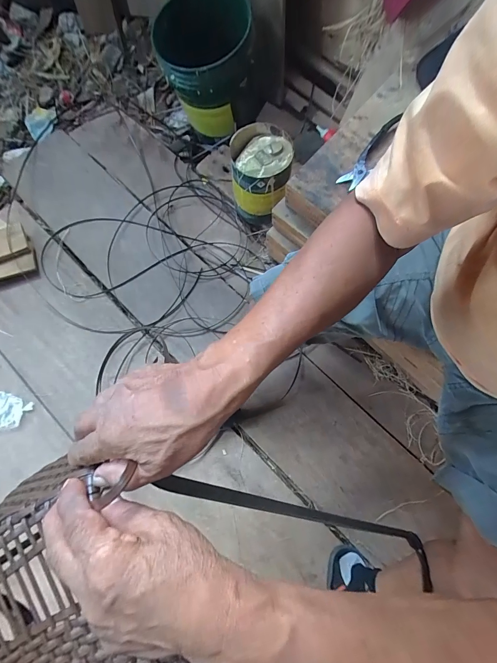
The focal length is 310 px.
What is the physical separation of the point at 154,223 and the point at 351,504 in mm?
947

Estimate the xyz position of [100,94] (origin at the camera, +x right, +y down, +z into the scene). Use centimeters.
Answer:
(-62.7, -100.7, 133.6)

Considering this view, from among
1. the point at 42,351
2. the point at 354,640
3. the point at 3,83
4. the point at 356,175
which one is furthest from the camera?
the point at 3,83

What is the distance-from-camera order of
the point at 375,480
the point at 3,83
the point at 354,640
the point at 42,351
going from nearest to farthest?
the point at 354,640 < the point at 375,480 < the point at 42,351 < the point at 3,83

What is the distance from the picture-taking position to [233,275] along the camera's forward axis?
0.94m

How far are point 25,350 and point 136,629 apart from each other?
0.89 m

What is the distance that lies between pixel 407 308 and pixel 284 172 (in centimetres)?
50.9

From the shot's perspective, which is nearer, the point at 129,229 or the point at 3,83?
the point at 129,229

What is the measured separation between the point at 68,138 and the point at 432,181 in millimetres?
1270

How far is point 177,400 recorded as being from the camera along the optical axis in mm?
223

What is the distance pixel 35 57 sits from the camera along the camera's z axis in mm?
1359

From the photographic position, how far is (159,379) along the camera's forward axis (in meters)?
0.24

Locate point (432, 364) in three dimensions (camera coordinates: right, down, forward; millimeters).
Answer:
(409, 74, 699)

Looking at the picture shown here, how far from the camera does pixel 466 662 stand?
0.547 ft

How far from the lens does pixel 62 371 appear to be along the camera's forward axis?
0.85m

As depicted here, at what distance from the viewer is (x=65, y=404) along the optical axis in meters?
0.83

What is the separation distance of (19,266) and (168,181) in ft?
1.70

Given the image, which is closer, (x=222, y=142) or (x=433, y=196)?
(x=433, y=196)

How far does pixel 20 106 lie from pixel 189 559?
1796 millimetres

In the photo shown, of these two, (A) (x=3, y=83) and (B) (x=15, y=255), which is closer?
(B) (x=15, y=255)

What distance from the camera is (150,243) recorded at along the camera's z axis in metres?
0.95

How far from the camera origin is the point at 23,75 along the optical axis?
4.395ft

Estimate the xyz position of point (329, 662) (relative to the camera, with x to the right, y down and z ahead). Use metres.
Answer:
(0.044, 0.178, 0.170)
